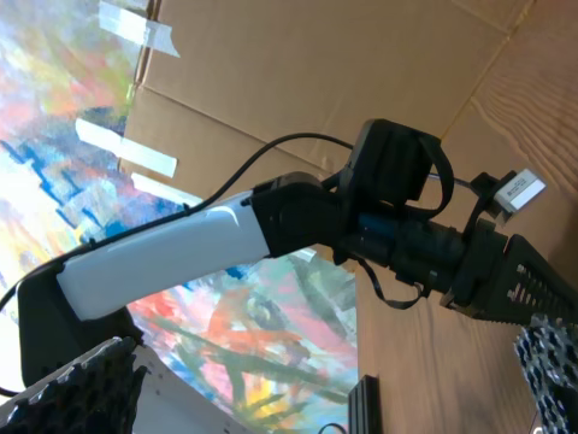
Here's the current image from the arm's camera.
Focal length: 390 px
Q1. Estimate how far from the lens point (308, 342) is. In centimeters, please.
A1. ~114.1 cm.

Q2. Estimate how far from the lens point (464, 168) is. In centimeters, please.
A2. ~62.0 cm.

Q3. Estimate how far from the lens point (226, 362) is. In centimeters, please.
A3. ~124.3 cm.

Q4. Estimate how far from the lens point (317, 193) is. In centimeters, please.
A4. ~31.9 cm.

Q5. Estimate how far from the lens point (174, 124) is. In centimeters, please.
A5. ~86.3 cm.

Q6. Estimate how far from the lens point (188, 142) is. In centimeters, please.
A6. ~87.9 cm.

